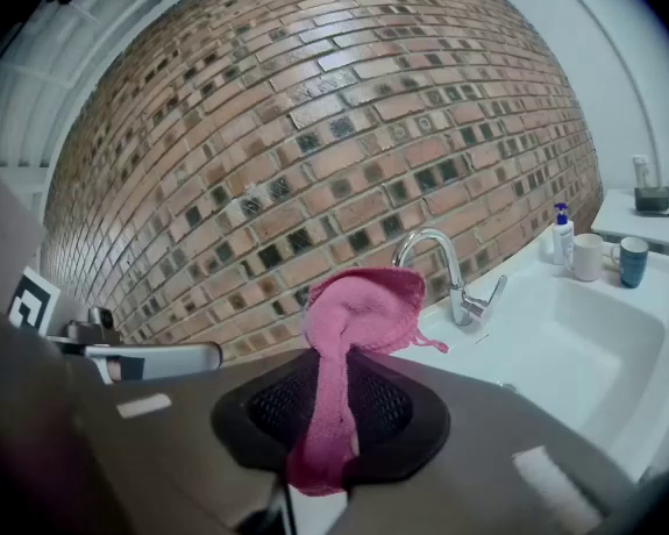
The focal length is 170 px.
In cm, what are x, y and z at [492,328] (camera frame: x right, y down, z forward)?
(34.9, 13.6, 29.8)

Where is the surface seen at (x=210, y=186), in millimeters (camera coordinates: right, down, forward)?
(-286, -185, 335)

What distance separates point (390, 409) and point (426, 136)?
0.470m

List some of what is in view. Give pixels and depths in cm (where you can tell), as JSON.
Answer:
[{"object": "white sink", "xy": [568, 333]}, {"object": "pink cloth", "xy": [358, 309], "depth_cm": 10.7}, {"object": "chrome faucet", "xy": [460, 306], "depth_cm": 33.4}]

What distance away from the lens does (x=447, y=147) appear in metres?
0.316

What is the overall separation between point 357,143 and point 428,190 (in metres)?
0.184

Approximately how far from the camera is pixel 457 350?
310mm

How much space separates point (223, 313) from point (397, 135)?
599 mm

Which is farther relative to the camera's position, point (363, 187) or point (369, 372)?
point (363, 187)

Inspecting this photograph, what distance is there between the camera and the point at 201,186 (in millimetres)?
333

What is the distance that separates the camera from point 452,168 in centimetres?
32.9

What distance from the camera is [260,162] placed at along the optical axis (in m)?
0.326

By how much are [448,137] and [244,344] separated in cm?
74.6

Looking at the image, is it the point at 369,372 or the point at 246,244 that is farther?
the point at 246,244

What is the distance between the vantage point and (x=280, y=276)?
391mm

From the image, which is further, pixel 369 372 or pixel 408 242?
pixel 408 242

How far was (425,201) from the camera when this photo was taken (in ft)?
1.152

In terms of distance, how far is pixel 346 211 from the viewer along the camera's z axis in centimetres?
35.6
